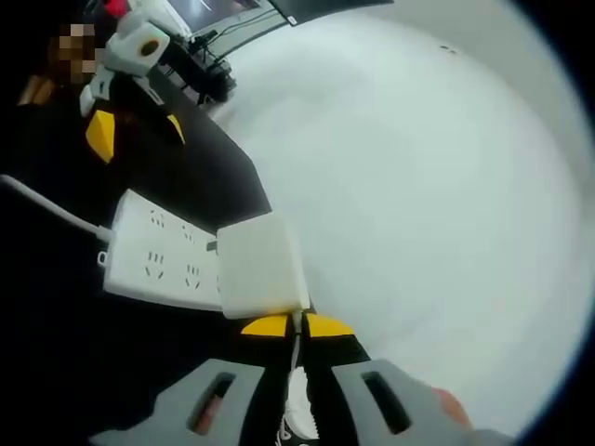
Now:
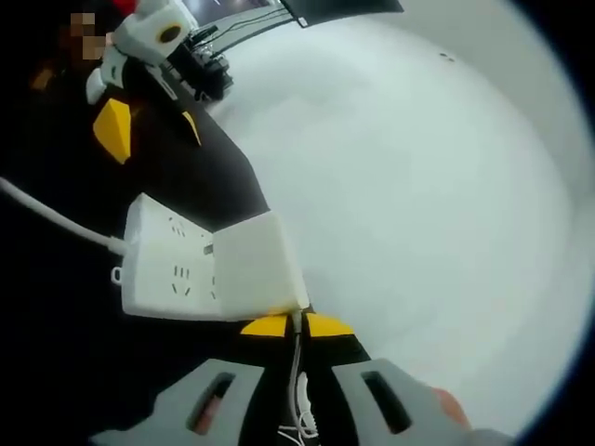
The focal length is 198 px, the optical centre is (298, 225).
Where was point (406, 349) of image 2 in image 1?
[409, 349]
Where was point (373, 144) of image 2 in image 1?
[373, 138]
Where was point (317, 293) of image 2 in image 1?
[317, 290]
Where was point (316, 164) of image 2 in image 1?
[316, 161]
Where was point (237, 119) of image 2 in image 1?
[240, 120]
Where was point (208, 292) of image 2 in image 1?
[182, 277]
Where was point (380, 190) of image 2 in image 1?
[381, 184]
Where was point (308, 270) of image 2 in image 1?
[308, 267]
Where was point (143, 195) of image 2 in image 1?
[129, 191]
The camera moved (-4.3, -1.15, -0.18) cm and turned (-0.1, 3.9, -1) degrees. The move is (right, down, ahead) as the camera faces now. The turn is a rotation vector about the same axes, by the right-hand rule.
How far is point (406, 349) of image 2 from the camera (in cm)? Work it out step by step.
In image 1: (409, 349)
Lens distortion: too large to triangulate
Estimated depth ≈ 46.7 cm
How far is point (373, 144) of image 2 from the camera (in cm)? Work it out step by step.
In image 1: (373, 138)
Lens distortion: too large to triangulate
Estimated depth ≈ 68.0 cm
